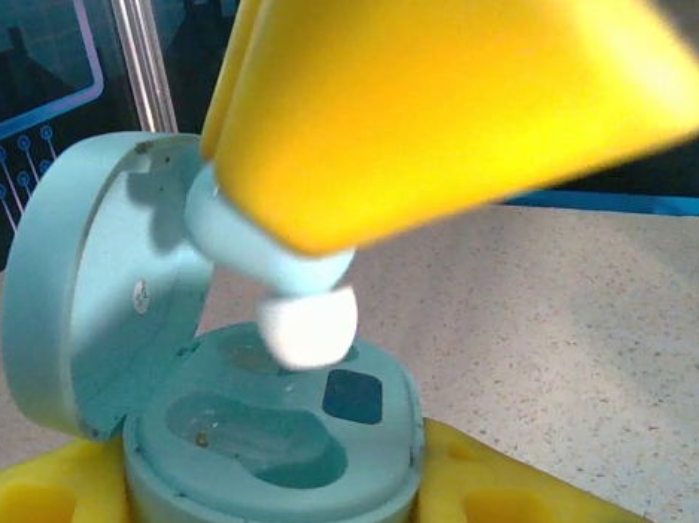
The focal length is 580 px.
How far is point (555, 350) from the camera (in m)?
0.425
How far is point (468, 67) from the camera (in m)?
0.041
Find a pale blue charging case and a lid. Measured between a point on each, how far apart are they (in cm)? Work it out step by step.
Pale blue charging case: at (260, 473), depth: about 6.9 cm
Lid: at (108, 280), depth: about 8.3 cm
Offset in the image plane: about 3.1 cm
Depth offset = 8.3 - 6.9 = 1.4 cm
Straight-line distance = sqrt(offset in the image plane^2 + depth offset^2) = sqrt(3.1^2 + 1.4^2) = 3.4 cm
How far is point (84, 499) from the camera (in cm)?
7.2
